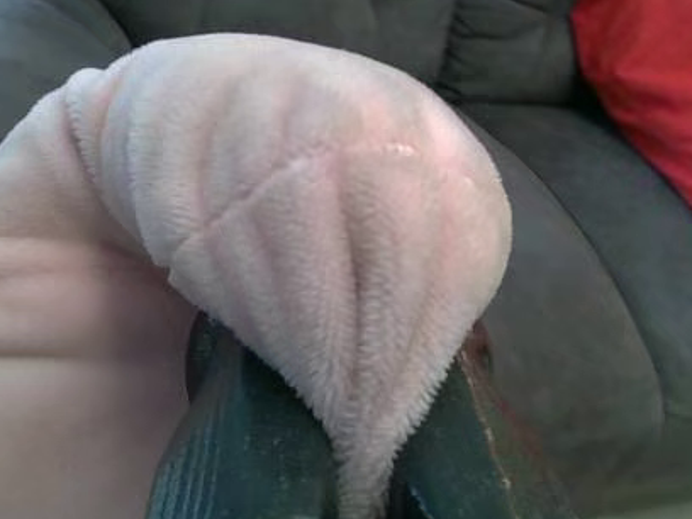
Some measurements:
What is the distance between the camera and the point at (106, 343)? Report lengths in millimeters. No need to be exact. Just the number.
107

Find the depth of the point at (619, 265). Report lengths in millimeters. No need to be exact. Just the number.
772

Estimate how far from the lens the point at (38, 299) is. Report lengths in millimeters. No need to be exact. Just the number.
105

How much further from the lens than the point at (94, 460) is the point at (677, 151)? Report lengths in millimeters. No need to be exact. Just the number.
787

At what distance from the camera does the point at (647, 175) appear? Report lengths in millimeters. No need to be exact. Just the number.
905

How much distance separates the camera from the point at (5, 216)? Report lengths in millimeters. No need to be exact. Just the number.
105

